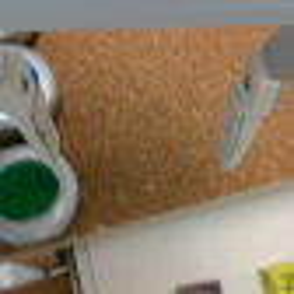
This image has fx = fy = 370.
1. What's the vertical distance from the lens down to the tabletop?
28.5 centimeters.
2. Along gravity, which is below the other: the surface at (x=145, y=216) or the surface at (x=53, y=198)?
The surface at (x=145, y=216).
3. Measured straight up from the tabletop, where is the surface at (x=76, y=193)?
2.9 centimeters.
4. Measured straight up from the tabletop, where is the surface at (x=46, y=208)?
3.7 centimeters.
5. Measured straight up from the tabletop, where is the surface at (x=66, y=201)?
3.4 centimeters.
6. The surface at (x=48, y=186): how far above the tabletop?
3.8 centimeters.
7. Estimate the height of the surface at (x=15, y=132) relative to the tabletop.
3.2 centimeters.
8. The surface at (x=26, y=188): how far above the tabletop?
3.9 centimeters.
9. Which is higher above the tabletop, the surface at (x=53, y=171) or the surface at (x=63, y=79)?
The surface at (x=53, y=171).
